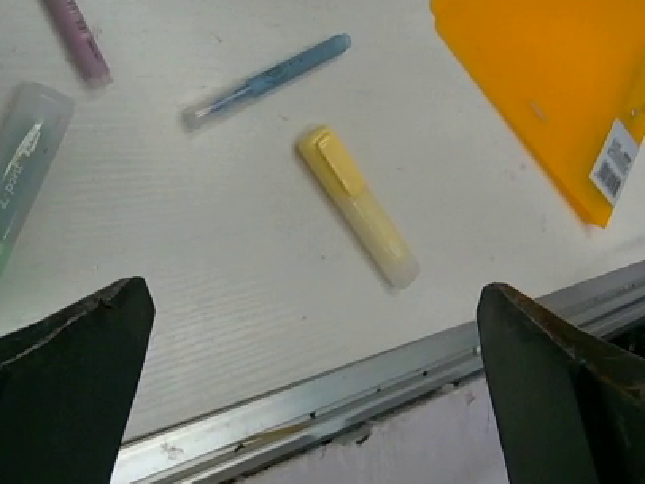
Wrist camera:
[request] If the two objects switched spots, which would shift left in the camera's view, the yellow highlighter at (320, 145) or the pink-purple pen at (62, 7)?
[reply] the yellow highlighter
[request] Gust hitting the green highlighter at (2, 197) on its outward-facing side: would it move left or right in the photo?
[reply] right
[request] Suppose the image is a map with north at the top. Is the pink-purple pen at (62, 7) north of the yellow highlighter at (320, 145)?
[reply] yes
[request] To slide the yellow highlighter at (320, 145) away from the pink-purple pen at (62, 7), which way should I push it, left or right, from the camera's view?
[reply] right
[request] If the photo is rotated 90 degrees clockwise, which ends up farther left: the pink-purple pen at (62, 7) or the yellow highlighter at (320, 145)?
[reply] the yellow highlighter
